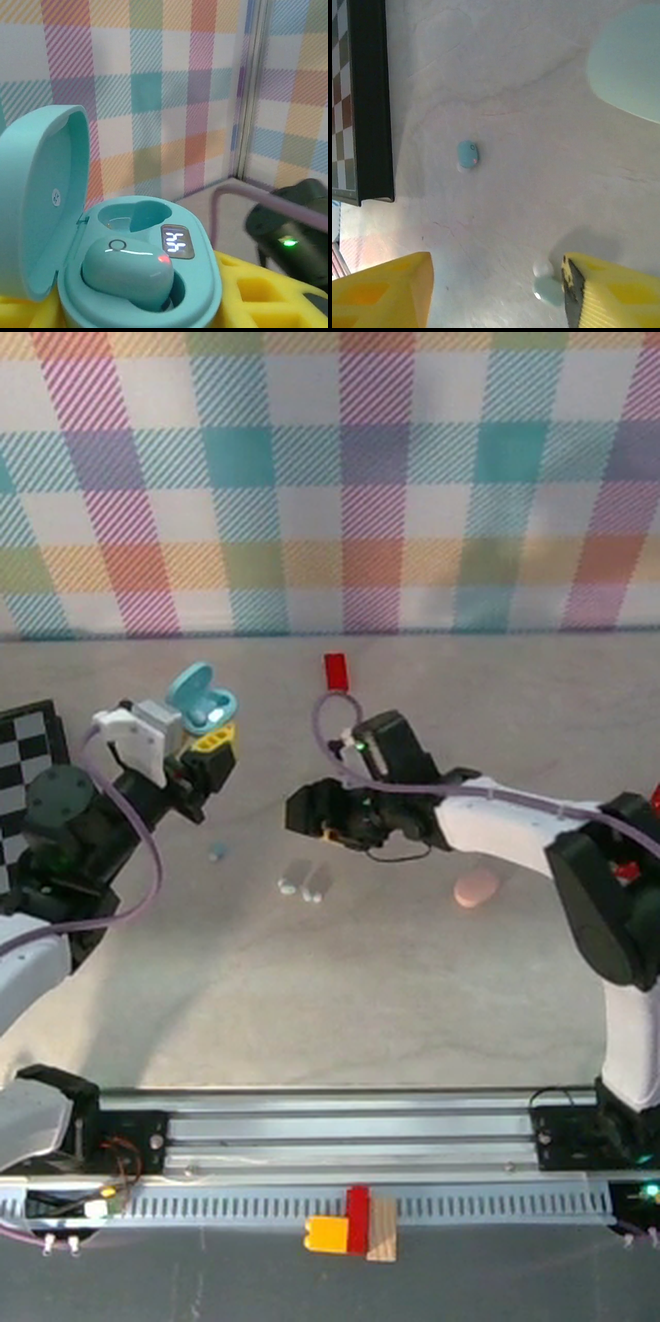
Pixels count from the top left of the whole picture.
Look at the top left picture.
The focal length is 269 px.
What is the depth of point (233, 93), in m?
0.810
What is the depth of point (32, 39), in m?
0.447
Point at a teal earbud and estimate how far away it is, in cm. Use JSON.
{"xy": [129, 270], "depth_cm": 5.7}
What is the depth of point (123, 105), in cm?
58.7
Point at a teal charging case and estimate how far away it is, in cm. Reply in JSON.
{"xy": [129, 219], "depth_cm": 9.7}
